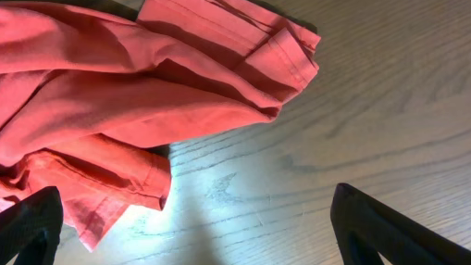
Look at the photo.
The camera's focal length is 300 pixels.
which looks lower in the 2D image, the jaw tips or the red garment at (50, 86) The jaw tips.
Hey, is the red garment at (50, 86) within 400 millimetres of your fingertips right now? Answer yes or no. Yes.
